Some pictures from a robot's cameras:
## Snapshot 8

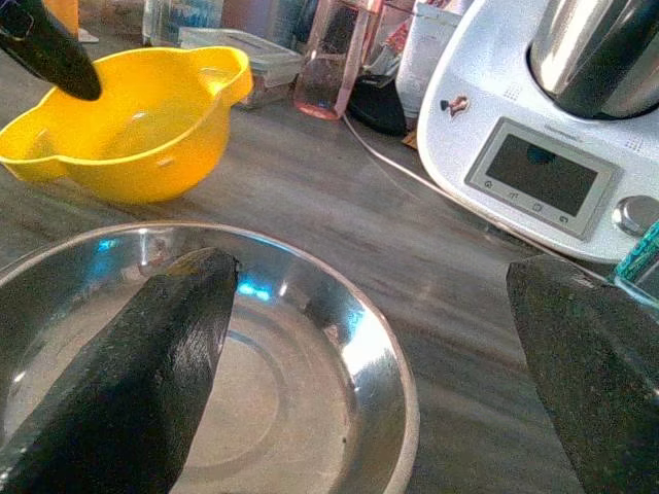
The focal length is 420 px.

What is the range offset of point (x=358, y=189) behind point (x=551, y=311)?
Point (x=358, y=189) sits 0.315 m further back.
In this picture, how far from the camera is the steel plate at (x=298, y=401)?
0.173 m.
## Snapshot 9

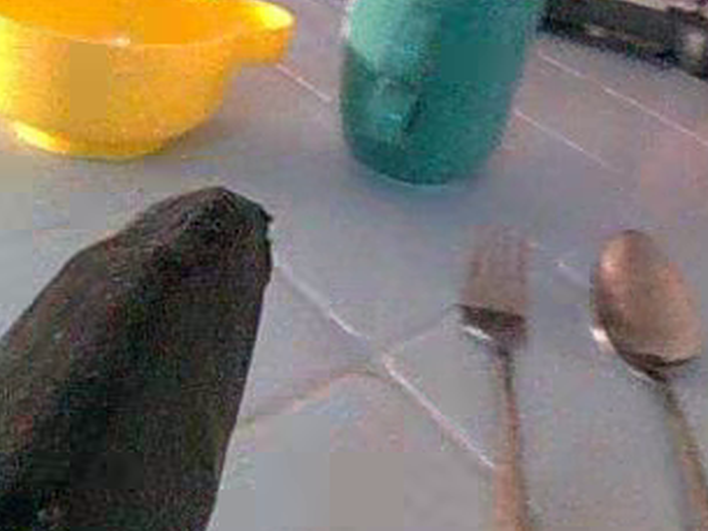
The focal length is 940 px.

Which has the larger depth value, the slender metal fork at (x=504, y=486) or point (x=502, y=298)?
Point (x=502, y=298) is farther.
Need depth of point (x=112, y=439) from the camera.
It's 0.068 m away.
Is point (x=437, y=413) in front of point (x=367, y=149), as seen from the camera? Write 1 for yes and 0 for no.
1
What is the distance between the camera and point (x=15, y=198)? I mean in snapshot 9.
The camera is 0.334 m from point (x=15, y=198).
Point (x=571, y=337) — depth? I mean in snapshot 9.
Its depth is about 0.323 m.
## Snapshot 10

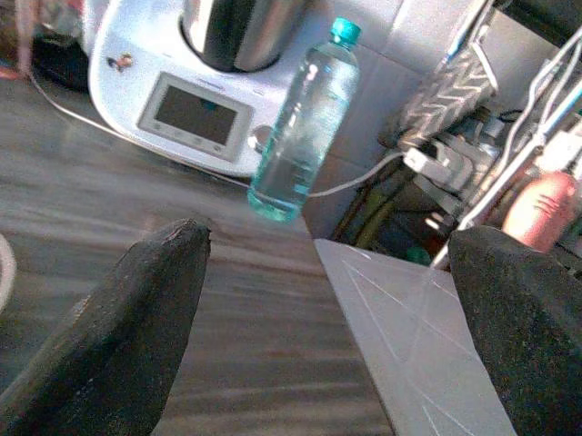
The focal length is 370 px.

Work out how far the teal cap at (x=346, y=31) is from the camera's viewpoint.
Close to 0.371 m.
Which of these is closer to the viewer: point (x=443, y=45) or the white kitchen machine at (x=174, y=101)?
Closer: the white kitchen machine at (x=174, y=101)
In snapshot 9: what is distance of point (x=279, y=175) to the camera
Its depth is about 0.384 m.
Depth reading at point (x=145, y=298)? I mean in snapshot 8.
Estimated at 0.071 m.
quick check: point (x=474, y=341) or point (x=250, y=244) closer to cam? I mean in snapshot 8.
point (x=250, y=244)
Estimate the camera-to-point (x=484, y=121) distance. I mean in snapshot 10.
It's 0.620 m away.
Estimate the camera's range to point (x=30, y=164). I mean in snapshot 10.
0.332 m.
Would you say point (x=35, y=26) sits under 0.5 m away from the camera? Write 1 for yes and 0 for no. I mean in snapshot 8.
1
